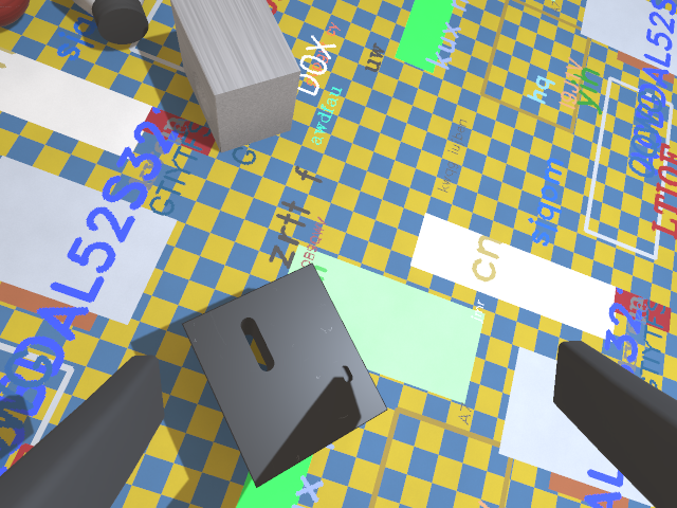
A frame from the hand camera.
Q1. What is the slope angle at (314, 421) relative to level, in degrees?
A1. 0

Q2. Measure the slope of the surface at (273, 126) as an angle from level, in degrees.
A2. 90

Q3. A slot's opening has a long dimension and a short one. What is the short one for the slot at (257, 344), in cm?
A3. 0.7

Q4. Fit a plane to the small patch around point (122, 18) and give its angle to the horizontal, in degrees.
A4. 90

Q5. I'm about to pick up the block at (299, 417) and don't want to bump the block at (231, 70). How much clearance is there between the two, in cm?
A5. 10.5

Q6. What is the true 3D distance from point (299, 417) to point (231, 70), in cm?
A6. 18.2

